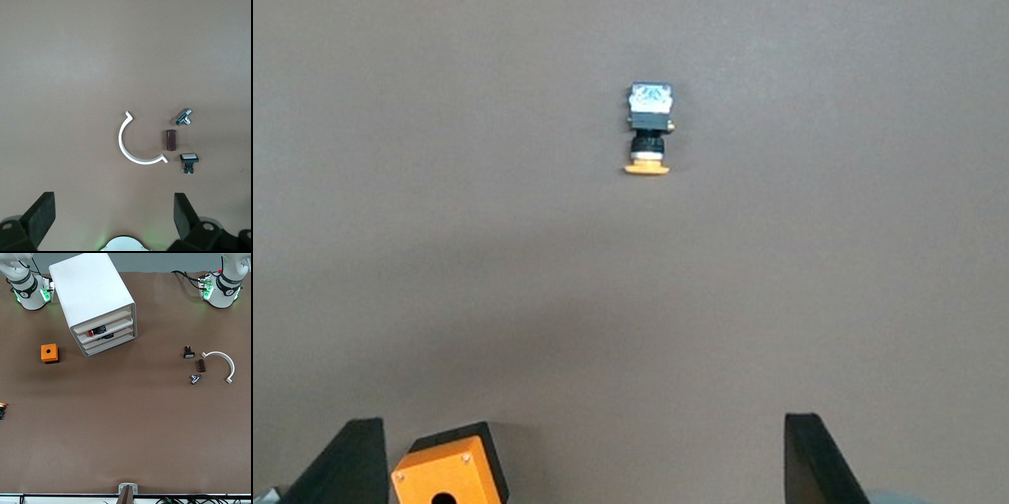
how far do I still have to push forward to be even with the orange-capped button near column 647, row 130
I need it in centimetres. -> 42.8
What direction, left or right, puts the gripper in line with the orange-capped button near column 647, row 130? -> right
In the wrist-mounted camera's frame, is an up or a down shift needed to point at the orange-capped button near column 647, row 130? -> up
